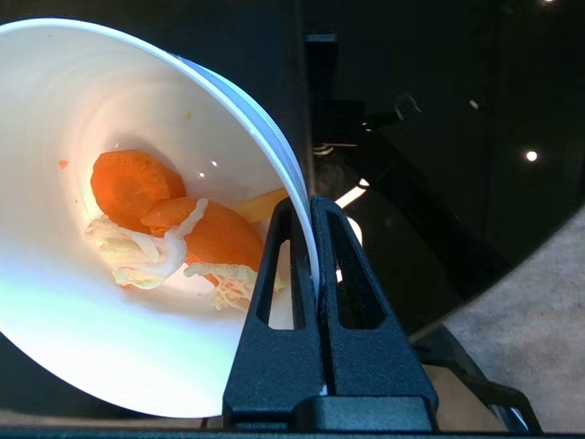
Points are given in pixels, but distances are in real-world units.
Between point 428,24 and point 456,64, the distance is 2.8 centimeters.
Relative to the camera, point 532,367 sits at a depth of 84.0 centimeters.
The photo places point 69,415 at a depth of 35.5 centimeters.
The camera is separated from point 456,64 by 22.7 centimeters.
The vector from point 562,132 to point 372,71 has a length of 11.9 centimeters.
